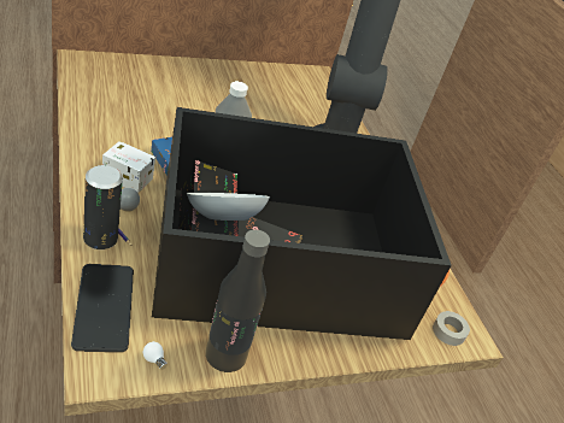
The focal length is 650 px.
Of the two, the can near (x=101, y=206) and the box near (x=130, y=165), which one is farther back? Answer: the box
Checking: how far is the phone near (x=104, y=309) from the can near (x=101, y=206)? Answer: ~149 mm
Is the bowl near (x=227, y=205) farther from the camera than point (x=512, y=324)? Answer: no
